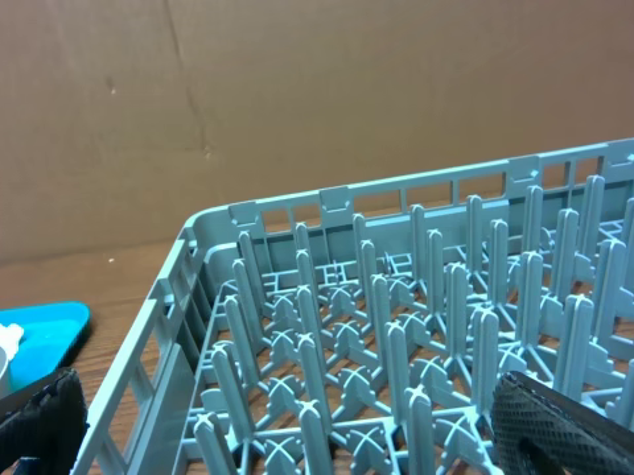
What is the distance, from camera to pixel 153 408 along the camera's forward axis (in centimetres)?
26.4

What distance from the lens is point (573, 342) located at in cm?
26.4

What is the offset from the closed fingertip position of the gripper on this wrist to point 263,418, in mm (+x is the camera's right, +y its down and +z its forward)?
(-31, 93, 204)

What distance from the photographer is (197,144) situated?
23.04 inches

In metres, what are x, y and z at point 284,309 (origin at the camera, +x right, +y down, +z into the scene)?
(-0.031, 0.068, 0.408)

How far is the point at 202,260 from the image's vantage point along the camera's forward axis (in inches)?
17.04

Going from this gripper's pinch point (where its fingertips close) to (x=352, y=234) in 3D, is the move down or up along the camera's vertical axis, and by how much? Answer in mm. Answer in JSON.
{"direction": "up", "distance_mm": 38}

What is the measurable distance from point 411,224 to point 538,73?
307 mm

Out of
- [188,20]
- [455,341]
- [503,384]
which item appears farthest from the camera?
[188,20]

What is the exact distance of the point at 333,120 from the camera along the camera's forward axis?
57.8 cm

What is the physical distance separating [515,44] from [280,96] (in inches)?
11.83

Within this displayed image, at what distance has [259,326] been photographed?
381 millimetres

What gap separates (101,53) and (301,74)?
0.851 feet

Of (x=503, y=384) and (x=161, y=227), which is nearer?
(x=503, y=384)

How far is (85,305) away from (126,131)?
248 mm

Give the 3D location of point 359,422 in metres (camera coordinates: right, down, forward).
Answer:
(0.028, 0.123, 0.287)

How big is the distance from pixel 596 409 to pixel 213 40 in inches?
20.83

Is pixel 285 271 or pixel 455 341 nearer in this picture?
pixel 455 341

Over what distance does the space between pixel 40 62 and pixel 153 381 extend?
0.48 metres

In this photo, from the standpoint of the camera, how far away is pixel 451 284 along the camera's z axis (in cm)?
32.0

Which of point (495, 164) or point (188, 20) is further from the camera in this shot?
point (188, 20)

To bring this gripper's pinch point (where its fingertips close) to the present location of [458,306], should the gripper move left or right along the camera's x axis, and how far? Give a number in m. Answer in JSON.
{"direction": "right", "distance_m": 0.111}

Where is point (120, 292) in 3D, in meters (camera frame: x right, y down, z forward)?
(-0.251, 0.070, 0.531)

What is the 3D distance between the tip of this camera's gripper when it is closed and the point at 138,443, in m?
0.19

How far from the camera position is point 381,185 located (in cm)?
43.7

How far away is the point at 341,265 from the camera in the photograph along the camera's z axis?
1.533ft

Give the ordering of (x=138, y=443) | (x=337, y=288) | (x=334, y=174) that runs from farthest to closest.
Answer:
(x=334, y=174) → (x=337, y=288) → (x=138, y=443)
